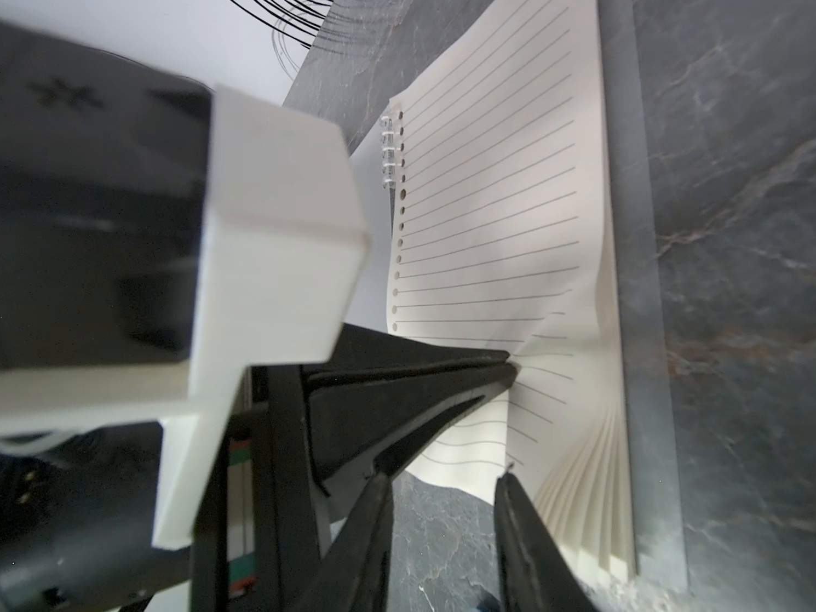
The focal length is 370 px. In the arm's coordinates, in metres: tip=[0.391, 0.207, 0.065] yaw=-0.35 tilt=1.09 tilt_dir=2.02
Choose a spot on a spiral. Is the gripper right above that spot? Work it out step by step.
Spiral: at (389, 147)
Where the gripper would land: (572, 461)
Error right in the picture ≈ -0.125 m
Error up in the picture ≈ 0.165 m
Picture right, in the arm's axes = (cos(yaw), sin(yaw)) = (cos(-0.35), sin(-0.35)) = (0.939, -0.343)
Picture up, in the arm's axes = (-sin(yaw), cos(yaw)) = (0.343, 0.939)
Move = error right * picture right + error up * picture up = -0.125 * (0.939, -0.343) + 0.165 * (0.343, 0.939) = (-0.061, 0.198) m
New position = tip + move = (0.391, 0.207) + (-0.061, 0.198) = (0.330, 0.405) m
Length of the move = sqrt((-0.061)^2 + 0.198^2) = 0.207 m
Lined up (within 0.02 m)? 0.207 >= 0.02, so no
